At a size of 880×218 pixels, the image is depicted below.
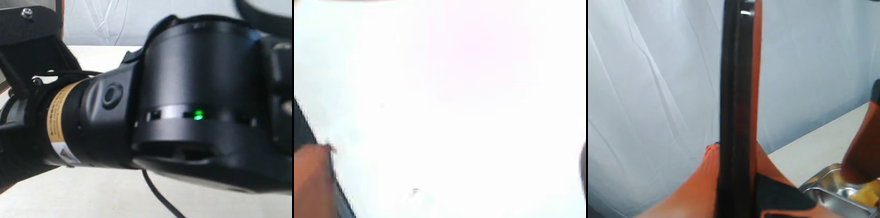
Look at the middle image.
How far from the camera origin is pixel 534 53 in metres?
0.46

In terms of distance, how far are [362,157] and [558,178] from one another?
16.5cm

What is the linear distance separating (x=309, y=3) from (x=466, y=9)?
7.09 inches

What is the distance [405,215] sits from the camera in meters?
0.42

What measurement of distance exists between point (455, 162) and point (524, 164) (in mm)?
56

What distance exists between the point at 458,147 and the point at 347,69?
144 mm

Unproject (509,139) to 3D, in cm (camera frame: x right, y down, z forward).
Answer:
(5.7, 2.5, 42.7)

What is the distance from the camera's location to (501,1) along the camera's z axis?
1.623 ft

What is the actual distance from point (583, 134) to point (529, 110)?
4.8 cm

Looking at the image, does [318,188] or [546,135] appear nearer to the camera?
[318,188]

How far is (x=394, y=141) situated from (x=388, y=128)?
15mm

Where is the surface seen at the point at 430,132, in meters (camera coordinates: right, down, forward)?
(-0.008, 0.020, 0.449)

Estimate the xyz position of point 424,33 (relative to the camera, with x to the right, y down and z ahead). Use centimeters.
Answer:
(-1.5, -7.4, 50.1)

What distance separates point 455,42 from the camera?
0.49 m

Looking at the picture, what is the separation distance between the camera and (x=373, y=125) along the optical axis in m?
0.47

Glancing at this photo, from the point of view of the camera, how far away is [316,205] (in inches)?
4.25

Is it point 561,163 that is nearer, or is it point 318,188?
point 318,188

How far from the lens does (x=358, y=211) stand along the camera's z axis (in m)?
0.43

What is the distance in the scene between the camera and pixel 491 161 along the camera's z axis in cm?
42.3

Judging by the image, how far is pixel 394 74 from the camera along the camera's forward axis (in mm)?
488
